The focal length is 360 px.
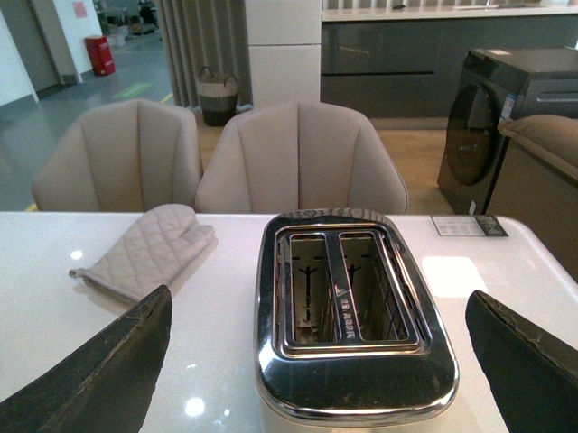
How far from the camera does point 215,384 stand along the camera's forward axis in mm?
449

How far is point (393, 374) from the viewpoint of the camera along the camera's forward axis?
0.245 metres

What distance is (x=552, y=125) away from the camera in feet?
4.336

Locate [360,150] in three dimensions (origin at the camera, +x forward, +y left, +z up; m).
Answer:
(0.878, -0.175, 0.172)

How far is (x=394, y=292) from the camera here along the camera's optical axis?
0.325m

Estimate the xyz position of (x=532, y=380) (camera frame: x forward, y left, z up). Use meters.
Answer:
(0.076, -0.052, -0.034)

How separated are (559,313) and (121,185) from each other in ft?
3.293

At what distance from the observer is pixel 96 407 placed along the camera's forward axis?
0.067 m

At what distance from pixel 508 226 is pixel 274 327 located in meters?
0.643

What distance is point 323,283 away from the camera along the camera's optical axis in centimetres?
39.2

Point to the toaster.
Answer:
(352,362)

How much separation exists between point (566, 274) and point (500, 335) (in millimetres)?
682

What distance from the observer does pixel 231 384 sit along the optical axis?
0.449 meters

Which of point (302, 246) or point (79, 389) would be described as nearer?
point (79, 389)

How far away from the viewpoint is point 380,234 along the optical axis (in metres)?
0.392

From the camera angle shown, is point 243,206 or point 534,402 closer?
point 534,402

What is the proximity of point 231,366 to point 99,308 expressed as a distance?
0.242 meters

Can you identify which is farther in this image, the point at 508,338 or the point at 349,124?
the point at 349,124
